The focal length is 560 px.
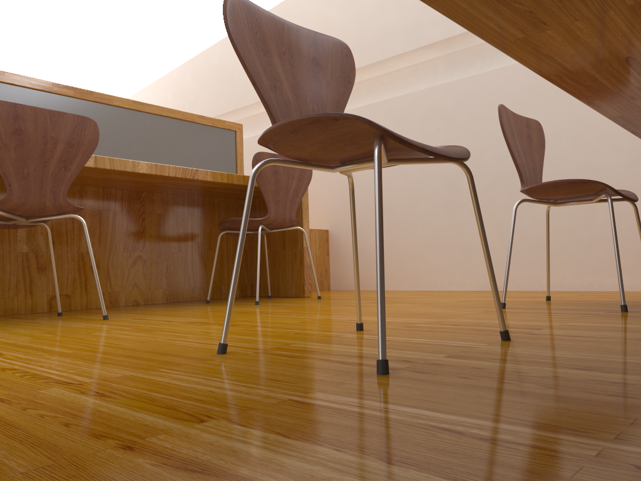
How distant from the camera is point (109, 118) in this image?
2.69 meters

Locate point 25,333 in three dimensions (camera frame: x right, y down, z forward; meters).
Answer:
(-0.79, 0.25, 1.50)

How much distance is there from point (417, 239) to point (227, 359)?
8.27ft

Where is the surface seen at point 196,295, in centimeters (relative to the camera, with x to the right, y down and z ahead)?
(-66, 29, 295)

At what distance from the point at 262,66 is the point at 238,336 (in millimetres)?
595

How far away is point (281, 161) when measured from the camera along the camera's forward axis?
3.48 ft

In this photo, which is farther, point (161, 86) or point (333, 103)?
point (161, 86)

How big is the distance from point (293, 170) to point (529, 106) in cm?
130

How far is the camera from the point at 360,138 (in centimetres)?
92

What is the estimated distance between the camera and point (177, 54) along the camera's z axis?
5.32 meters

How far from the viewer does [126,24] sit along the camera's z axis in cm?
599

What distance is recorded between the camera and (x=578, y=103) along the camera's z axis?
2.74 metres

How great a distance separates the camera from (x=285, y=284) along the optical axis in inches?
118

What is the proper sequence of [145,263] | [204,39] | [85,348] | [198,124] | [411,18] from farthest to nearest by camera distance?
[204,39]
[411,18]
[198,124]
[145,263]
[85,348]

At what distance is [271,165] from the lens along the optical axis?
100 inches

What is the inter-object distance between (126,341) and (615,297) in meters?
1.84

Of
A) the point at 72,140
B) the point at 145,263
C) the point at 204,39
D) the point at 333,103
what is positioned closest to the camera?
the point at 333,103

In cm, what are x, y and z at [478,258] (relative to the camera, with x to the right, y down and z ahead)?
(88, 10, 308)

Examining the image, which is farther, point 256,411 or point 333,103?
point 333,103

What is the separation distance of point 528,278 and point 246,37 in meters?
2.27

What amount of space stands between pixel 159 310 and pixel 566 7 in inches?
71.7

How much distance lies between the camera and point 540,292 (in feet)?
8.81

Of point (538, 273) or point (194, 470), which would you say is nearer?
point (194, 470)
